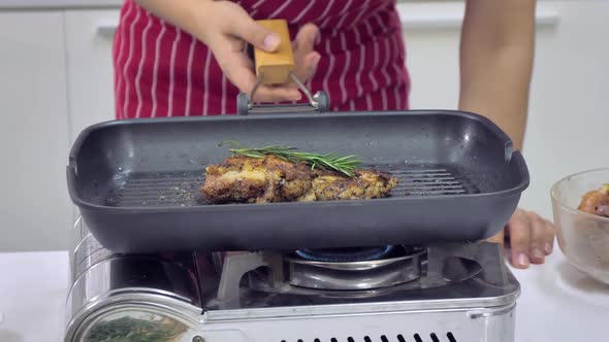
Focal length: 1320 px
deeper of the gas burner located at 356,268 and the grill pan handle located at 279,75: grill pan handle
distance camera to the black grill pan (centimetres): 106.8
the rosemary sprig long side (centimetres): 10.9
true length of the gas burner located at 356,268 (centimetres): 9.8
